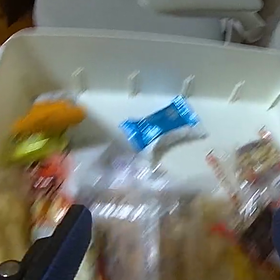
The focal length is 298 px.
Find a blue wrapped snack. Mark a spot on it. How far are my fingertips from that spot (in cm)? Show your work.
Where the fingertips would meet: at (177, 211), depth ≈ 13.1 cm
Blue wrapped snack: at (159, 123), depth ≈ 29.8 cm
Ahead = object depth - fingertip depth = 29.8 - 13.1 = 16.7 cm
Right of the fingertips ≈ -1.8 cm
Down from the fingertips ≈ -4.4 cm
Straight-line distance = √(ahead² + right² + down²) = √(16.7² + (-1.8)² + (-4.4)²) = 17.4 cm
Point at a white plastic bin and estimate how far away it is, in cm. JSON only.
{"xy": [142, 62], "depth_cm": 29.0}
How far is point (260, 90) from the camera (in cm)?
34.3
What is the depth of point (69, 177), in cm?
22.1
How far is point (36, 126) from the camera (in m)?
0.197
